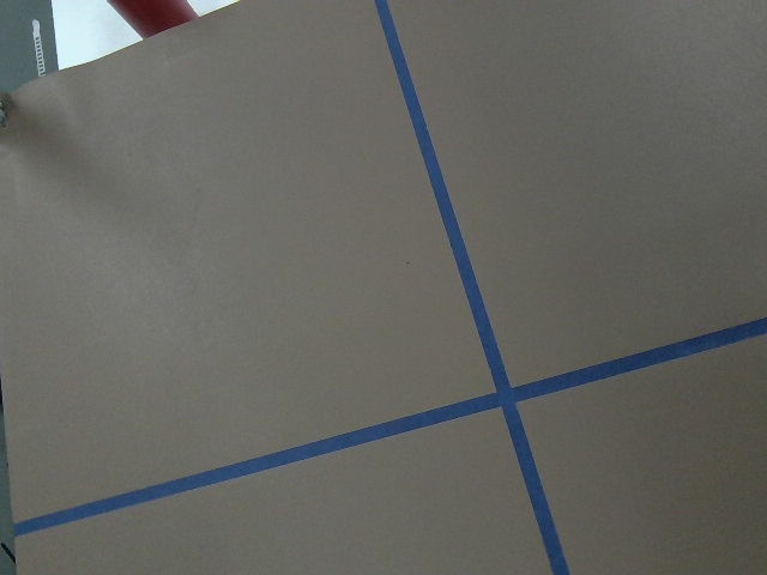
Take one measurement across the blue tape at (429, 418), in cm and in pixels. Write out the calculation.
Real size ≈ 37.8 cm
Edges: (16, 530), (498, 399)
Size in pixels = √((498 − 16)² + (530 − 399)²) = 499 px
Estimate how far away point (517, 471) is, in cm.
36.2
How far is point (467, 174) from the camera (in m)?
0.415
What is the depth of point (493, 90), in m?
0.426
